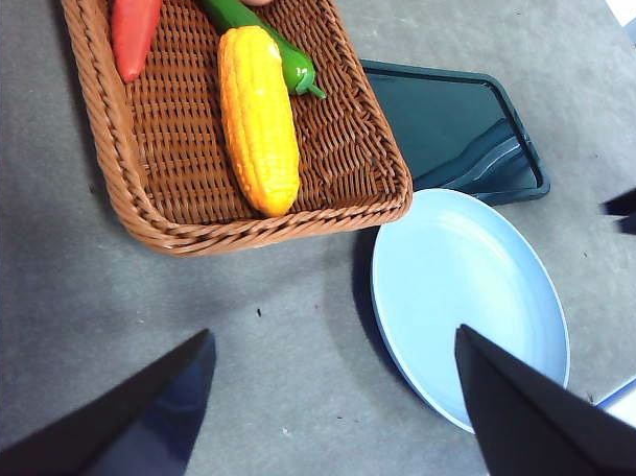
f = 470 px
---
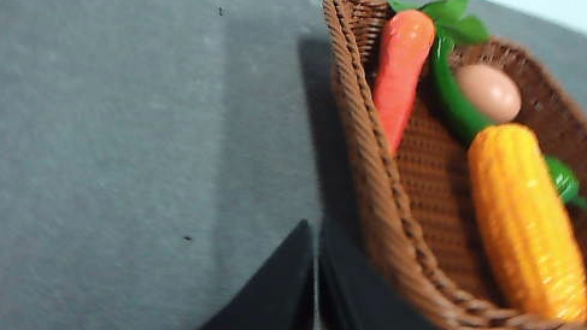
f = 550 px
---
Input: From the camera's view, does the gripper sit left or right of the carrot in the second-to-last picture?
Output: right
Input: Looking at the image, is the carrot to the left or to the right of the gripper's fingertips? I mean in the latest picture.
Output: right
